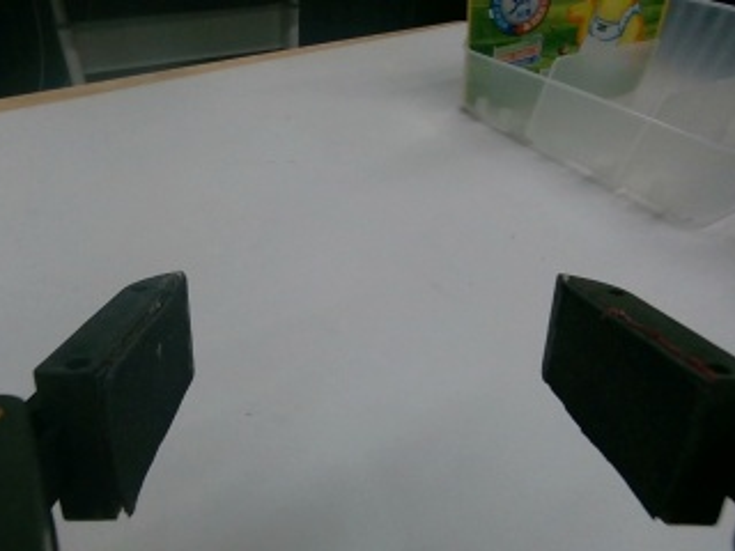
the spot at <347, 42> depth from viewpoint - 21.6 in
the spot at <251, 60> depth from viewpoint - 19.0 in
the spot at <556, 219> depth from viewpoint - 12.5 in
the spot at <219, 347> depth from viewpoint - 8.4 in
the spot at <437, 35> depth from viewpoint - 23.4 in
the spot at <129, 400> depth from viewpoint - 2.7 in
